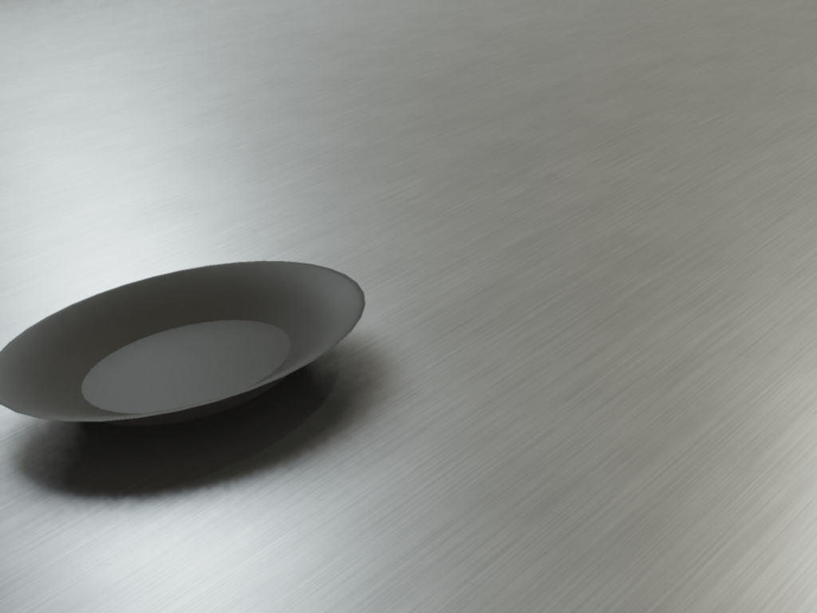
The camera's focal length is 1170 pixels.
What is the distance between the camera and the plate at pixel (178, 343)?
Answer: 0.532 m
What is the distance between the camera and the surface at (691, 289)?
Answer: 0.512 m
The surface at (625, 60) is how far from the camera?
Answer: 0.973 m
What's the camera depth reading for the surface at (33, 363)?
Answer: 0.509 m
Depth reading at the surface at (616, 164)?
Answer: 0.703 m
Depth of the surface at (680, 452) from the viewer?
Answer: 0.388 m
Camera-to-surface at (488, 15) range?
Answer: 1.301 m
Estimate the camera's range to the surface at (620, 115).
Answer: 0.808 m
